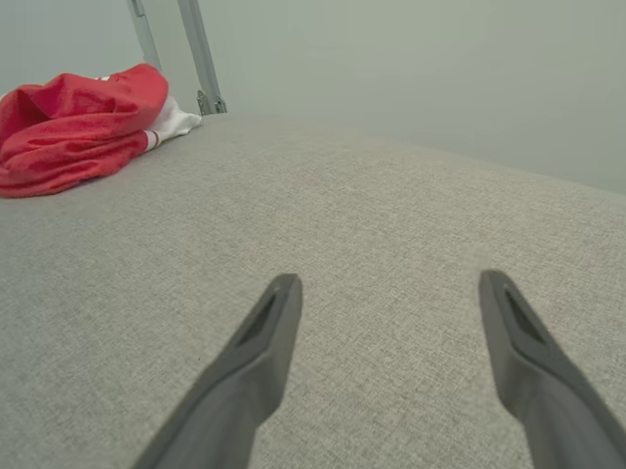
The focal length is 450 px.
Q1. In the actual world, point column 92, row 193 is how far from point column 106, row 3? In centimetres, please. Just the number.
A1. 71

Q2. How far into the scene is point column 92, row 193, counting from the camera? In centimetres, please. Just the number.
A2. 40

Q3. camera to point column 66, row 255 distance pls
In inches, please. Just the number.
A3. 12

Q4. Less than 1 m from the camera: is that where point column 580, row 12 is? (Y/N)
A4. Y

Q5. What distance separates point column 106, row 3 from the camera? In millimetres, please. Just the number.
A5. 934

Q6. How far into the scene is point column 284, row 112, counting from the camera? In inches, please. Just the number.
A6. 40

